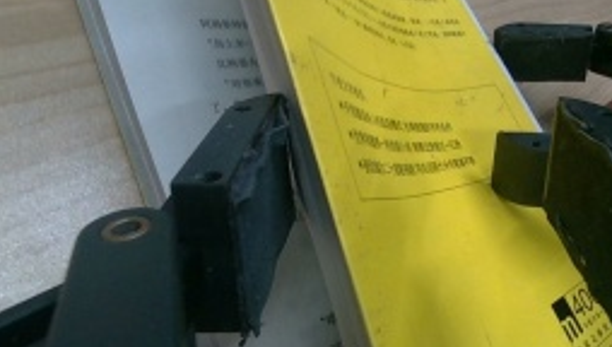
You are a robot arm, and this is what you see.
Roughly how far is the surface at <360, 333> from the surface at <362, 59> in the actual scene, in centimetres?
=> That's roughly 8.2 centimetres.
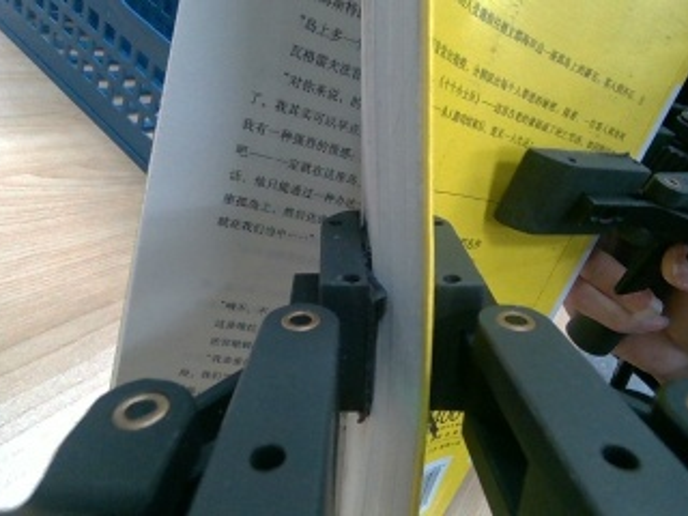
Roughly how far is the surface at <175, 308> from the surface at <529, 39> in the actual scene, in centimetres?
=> That's roughly 11.6 centimetres.
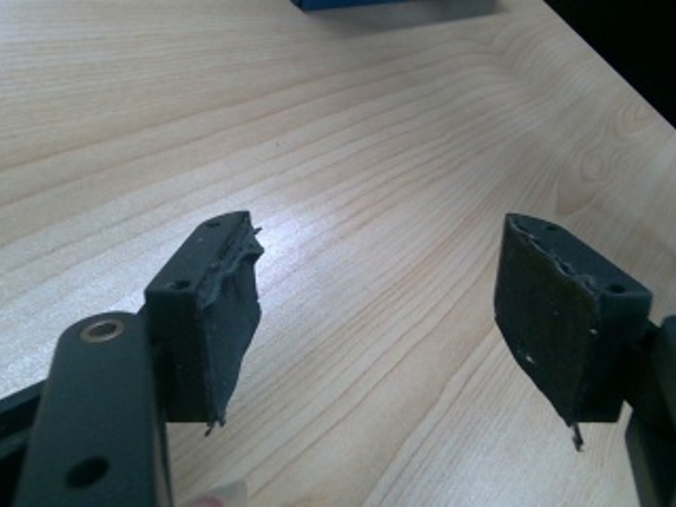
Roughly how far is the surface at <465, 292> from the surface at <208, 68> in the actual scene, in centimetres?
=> That's roughly 14.7 centimetres.
